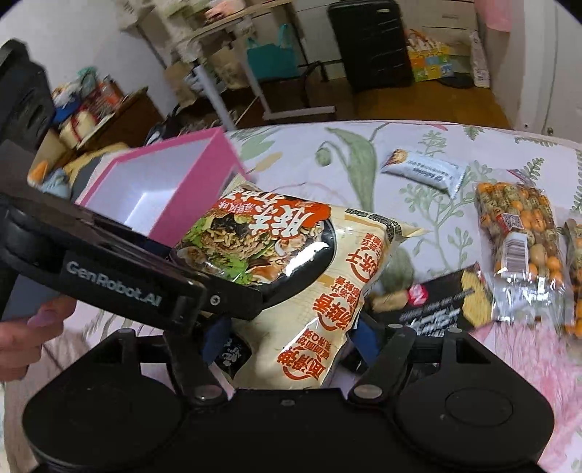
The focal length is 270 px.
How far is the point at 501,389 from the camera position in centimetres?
4.5

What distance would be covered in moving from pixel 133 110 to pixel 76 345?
1166 millimetres

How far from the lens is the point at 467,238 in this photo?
242 mm

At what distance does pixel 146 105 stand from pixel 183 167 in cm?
106.3

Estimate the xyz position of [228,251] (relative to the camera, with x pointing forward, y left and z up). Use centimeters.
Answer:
(14.4, 3.1, 0.0)

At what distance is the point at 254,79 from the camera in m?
1.08

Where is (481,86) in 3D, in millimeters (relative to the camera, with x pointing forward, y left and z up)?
(1005, -1088, 926)

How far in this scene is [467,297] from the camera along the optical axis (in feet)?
0.63

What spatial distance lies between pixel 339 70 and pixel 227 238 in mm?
1649

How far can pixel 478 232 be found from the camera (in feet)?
0.79

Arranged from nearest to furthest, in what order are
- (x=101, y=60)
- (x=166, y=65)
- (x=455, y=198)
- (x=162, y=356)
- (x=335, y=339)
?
(x=162, y=356) < (x=335, y=339) < (x=455, y=198) < (x=101, y=60) < (x=166, y=65)

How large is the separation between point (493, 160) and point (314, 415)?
0.40 m

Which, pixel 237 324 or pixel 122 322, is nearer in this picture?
pixel 237 324

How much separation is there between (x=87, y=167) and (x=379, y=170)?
1.11 m

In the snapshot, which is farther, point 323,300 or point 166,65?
point 166,65

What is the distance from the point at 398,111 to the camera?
1080 millimetres

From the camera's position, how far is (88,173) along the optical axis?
0.83 meters

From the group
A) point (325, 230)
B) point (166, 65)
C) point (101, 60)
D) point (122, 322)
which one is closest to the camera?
point (325, 230)

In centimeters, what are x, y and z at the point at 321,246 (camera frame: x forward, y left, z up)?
(13.2, -1.7, 0.3)

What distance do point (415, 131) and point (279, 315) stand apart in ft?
1.29

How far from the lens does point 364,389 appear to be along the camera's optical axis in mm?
57

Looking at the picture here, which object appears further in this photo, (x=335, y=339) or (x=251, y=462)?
(x=335, y=339)

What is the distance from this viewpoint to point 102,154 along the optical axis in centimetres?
88.1
